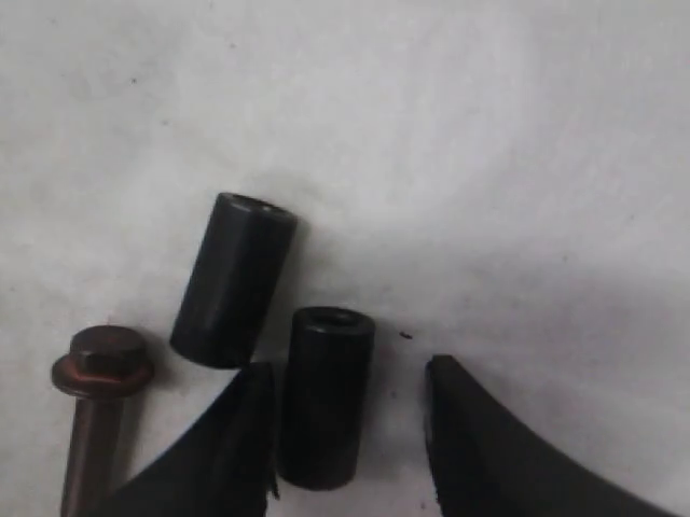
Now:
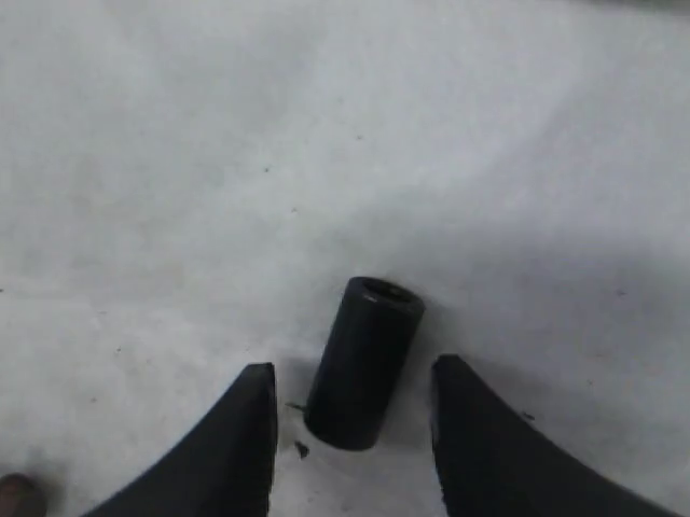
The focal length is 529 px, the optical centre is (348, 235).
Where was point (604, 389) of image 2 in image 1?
[486, 297]
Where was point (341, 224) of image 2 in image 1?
[210, 127]
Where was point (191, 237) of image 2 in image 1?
[44, 145]
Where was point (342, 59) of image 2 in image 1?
out of view
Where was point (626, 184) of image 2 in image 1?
[504, 77]
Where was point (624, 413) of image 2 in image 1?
[508, 321]
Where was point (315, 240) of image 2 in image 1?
[182, 146]
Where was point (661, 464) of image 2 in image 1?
[547, 376]
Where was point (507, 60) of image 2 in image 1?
out of view
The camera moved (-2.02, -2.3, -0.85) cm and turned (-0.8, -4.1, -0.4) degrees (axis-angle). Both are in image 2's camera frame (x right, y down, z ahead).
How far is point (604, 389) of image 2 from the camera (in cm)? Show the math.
In image 1: (486, 297)
Lens distortion: small
Corrected for the turn = (486, 297) rotated by (0.8, 4.1, 0.4) degrees = (527, 292)
Disparity in y = 292 - 389 = -97 px
Pixels from centre = 292 - 235 = 57 px
Depth = (focal length * move down - pixels from centre * move ahead) / disparity = (529 * (-2.3) - 57 * (-0.85)) / (-97) = (-1216.7 - (-48.45)) / (-97) = -1168.25 / (-97) = 12.0 cm
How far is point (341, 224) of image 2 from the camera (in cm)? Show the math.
In image 1: (210, 127)
Lens distortion: small
Corrected for the turn = (210, 127) rotated by (0.8, 4.1, 0.4) degrees = (250, 120)
Disparity in y = 120 - 224 = -104 px
Pixels from centre = 120 - 235 = -115 px
Depth = (focal length * move down - pixels from centre * move ahead) / disparity = (529 * (-2.3) - (-115) * (-0.85)) / (-104) = (-1216.7 - 97.75) / (-104) = -1314.45 / (-104) = 12.6 cm
